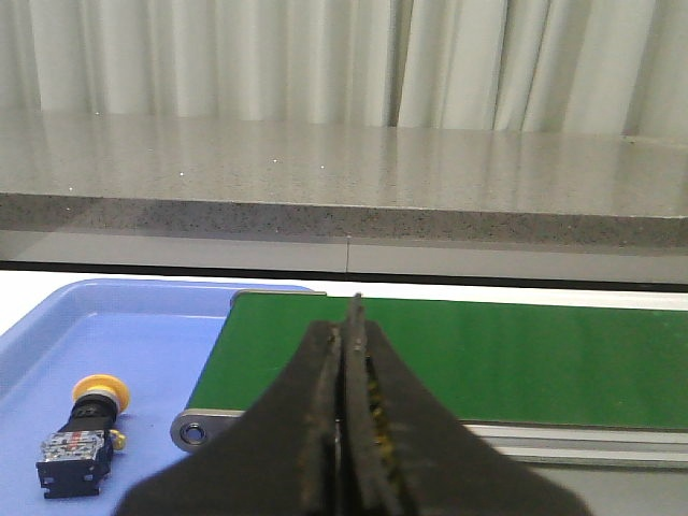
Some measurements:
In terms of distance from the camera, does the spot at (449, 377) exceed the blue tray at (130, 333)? nope
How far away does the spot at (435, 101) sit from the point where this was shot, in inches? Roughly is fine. 45 inches, roughly.
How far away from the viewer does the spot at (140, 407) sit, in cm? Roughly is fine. Roughly 41 centimeters from the viewpoint.
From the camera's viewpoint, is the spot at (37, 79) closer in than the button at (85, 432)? nope
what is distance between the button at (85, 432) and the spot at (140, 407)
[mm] 70 millimeters or so.
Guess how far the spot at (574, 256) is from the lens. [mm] 636 millimeters or so.
